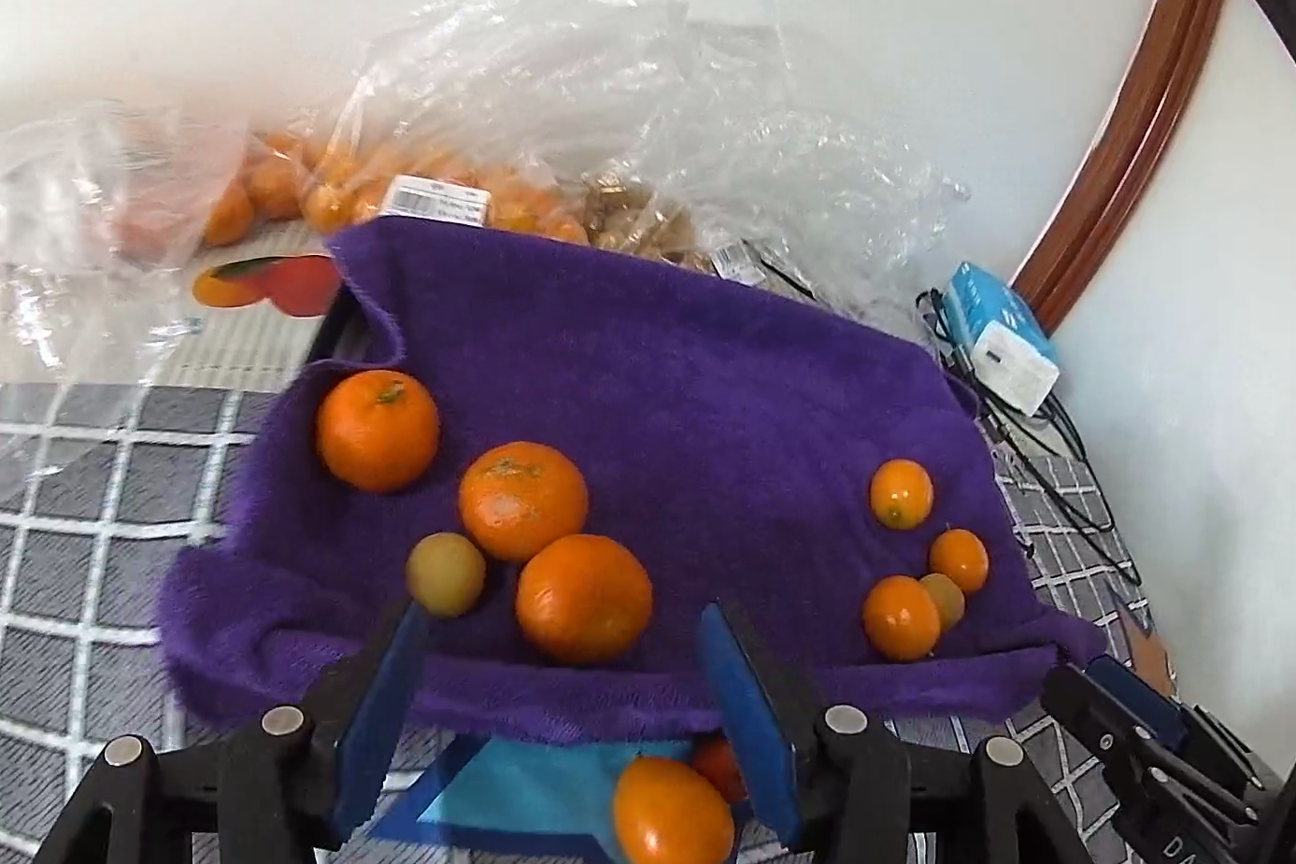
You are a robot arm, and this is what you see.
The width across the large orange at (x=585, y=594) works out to 3.8 centimeters.
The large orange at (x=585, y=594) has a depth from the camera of 15.6 centimeters.
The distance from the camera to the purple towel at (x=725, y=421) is 26.0 centimeters.
